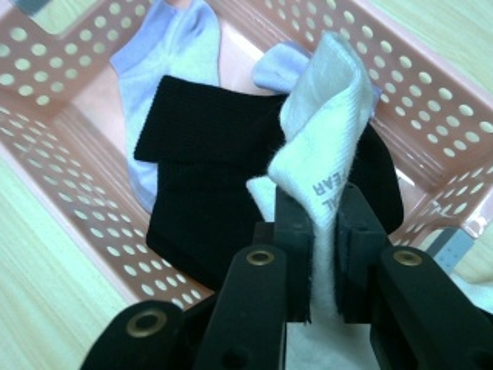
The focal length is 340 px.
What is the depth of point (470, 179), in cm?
20.1
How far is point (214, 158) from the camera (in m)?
0.233
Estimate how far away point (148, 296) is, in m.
0.177
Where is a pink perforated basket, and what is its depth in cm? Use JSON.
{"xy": [39, 96], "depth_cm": 25.4}
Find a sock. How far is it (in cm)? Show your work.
Pixel: (211, 136)
Endpoints: (176, 265), (224, 90)
Apparent span = sqrt((224 - 176)^2 + (265 - 90)^2) = 181 px
Actual span: about 13.6 cm
Depth = focal length * actual span / apparent span = 340 * 13.6 / 181 = 25.5 cm
